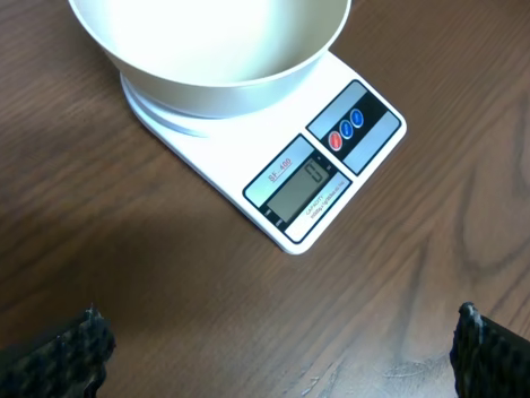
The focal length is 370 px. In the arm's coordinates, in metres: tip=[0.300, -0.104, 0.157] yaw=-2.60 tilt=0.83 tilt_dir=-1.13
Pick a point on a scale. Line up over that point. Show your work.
Scale: at (288, 157)
Going straight down, the gripper lands at: (254, 341)
Offset right in the picture ≈ 0.020 m
Offset up in the picture ≈ 0.128 m
Picture right, in the arm's axes = (cos(yaw), sin(yaw)) = (cos(-2.60), sin(-2.60)) = (-0.857, -0.516)
Picture up, in the arm's axes = (-sin(yaw), cos(yaw)) = (0.516, -0.857)
Move = offset right × picture right + offset up × picture up = 0.020 × (-0.857, -0.516) + 0.128 × (0.516, -0.857) = (0.049, -0.120) m
Goal = tip + move = (0.300, -0.104) + (0.049, -0.120) = (0.349, -0.224) m
Distance to move = √(0.049² + (-0.120)²) = 0.130 m
Lined up before moving (within 0.02 m)? 0.130 ≥ 0.02, so no
